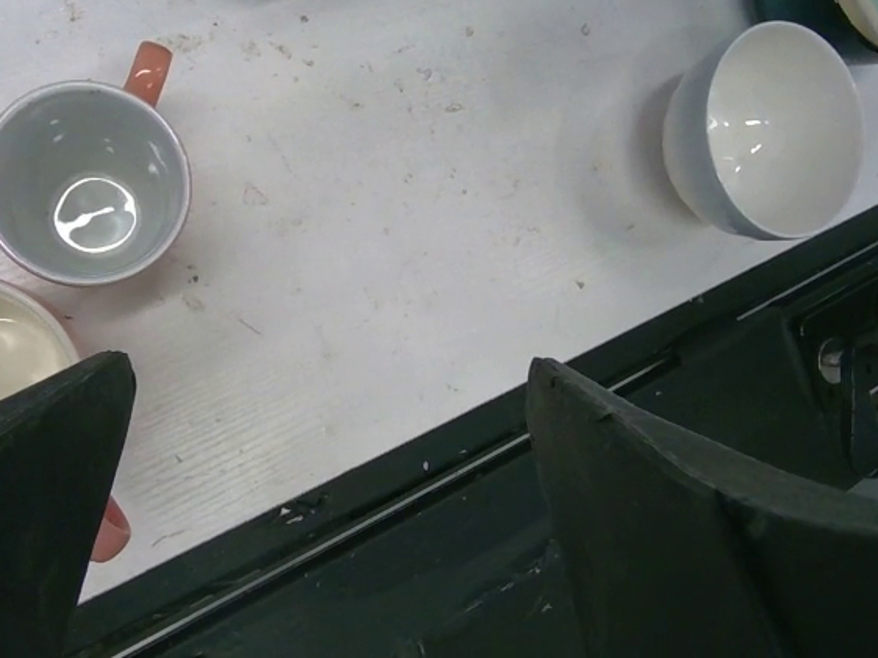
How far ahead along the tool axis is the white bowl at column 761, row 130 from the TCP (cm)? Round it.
25 cm
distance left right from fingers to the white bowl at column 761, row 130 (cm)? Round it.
right by 25 cm
